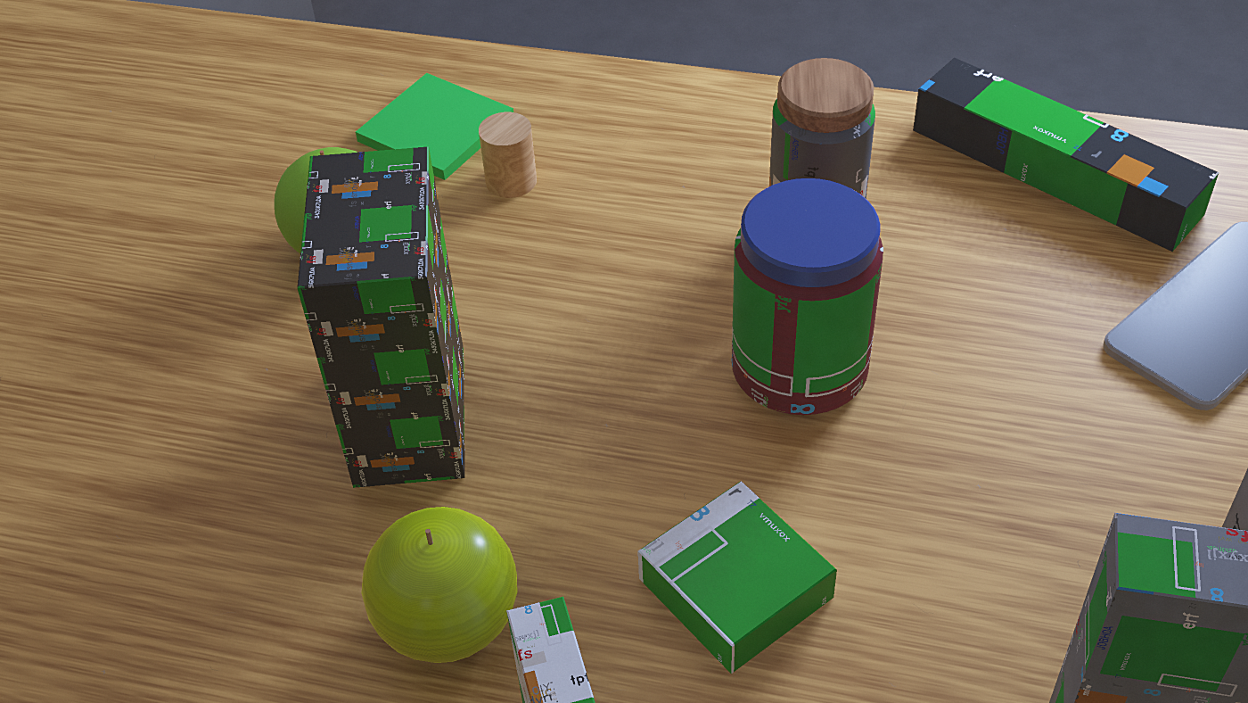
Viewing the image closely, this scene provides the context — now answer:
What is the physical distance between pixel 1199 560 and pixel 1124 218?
42.4 cm

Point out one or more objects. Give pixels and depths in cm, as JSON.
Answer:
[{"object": "tile", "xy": [432, 122], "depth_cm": 106.1}, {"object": "jar", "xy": [805, 295], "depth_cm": 79.9}]

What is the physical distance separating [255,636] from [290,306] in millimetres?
246

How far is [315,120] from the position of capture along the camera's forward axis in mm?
1082

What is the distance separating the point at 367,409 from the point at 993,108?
1.570ft

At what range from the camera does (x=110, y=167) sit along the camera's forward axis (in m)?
1.05

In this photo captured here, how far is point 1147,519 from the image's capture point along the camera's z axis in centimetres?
60.4

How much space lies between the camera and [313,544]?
826mm

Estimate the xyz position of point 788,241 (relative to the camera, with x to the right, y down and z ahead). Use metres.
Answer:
(0.089, -0.059, 0.802)

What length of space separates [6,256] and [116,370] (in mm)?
145

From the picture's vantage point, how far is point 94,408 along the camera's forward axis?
90.1cm

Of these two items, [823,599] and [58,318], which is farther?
[58,318]

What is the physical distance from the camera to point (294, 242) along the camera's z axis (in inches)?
37.24

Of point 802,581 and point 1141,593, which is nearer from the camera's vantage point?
point 1141,593

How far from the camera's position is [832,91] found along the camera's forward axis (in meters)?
0.89

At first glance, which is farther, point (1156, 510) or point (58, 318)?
point (58, 318)

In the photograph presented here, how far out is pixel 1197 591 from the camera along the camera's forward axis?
58.1cm

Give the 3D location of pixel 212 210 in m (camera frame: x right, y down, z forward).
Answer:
(-0.282, -0.096, 1.019)
